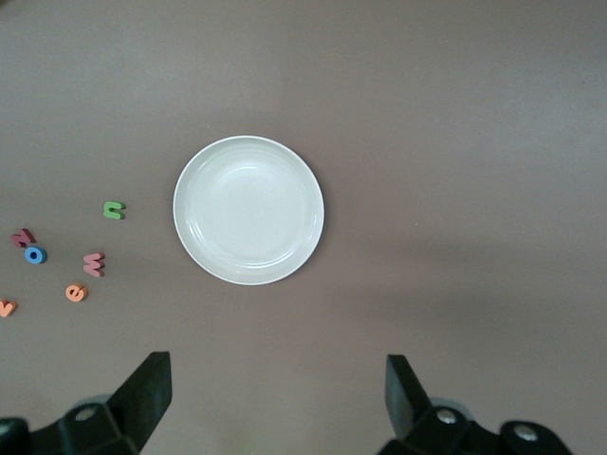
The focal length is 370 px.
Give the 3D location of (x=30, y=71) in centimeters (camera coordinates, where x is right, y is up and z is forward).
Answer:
(-35.9, 20.5, 47.4)

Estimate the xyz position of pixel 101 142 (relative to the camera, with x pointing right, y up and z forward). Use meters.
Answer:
(-0.275, 0.116, 0.491)

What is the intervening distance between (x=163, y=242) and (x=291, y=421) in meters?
0.343

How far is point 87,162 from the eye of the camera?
49.7cm

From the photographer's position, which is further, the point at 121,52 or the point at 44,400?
the point at 44,400

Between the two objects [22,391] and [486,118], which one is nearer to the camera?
[486,118]

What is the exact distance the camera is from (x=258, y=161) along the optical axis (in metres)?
0.480

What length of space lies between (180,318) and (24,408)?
315 mm

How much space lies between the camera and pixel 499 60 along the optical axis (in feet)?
1.487

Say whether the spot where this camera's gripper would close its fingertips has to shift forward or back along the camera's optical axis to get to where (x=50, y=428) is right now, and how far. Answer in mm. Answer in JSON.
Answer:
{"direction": "back", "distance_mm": 59}

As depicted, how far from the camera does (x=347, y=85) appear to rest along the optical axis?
465 mm

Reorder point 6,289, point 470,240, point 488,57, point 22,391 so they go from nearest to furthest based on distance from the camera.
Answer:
point 488,57
point 470,240
point 6,289
point 22,391

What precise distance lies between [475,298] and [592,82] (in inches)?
12.28

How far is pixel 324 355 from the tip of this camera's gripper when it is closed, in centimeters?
41.0

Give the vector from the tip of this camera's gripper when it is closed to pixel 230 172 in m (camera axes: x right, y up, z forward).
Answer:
(-0.089, 0.134, 0.324)

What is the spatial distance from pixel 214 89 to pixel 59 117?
0.215 metres

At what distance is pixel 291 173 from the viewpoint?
18.89 inches

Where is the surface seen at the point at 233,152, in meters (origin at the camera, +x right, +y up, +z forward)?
(-0.094, 0.100, 0.476)

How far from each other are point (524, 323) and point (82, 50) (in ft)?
2.325

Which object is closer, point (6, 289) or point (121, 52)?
point (121, 52)

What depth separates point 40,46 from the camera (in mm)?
467

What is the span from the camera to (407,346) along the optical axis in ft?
1.777

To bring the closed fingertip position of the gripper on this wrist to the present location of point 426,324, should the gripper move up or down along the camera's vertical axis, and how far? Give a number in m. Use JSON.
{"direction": "down", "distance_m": 0.080}

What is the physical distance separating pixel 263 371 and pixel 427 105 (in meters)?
0.445

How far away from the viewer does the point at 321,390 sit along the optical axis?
563mm

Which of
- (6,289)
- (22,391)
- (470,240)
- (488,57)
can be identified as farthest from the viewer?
(22,391)

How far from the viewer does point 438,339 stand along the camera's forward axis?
537 millimetres
